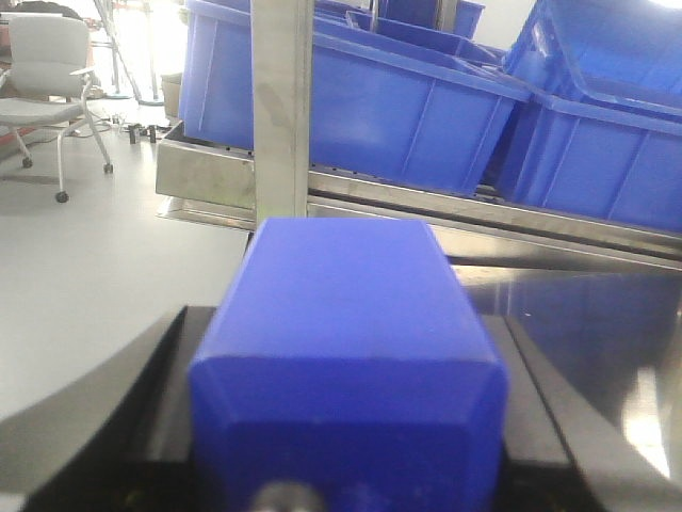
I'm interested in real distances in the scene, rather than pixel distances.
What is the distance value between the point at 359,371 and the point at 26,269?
7.242 feet

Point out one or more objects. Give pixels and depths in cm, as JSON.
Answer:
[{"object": "blue block", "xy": [346, 353], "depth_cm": 7.2}, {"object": "office chair", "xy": [43, 64], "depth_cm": 268.6}]

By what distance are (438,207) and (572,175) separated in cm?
19.2

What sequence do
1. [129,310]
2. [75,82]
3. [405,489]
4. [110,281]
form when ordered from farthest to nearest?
1. [75,82]
2. [110,281]
3. [129,310]
4. [405,489]

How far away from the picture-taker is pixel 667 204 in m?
0.744

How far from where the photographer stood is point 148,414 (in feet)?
0.274

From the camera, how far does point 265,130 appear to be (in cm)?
59.3

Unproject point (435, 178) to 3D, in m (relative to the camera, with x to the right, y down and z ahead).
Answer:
(0.154, -0.077, 0.769)

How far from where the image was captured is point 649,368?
508mm

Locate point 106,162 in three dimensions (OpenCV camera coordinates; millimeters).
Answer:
(-1241, -383, 2953)

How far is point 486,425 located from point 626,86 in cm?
103.4

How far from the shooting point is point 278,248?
0.106 m

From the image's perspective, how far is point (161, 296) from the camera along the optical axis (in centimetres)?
184.3

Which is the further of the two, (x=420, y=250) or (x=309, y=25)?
(x=309, y=25)

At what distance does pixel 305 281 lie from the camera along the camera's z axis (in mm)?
93

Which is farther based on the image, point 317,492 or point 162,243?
point 162,243

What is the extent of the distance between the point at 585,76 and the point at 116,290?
5.201ft

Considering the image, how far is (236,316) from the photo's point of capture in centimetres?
8.1
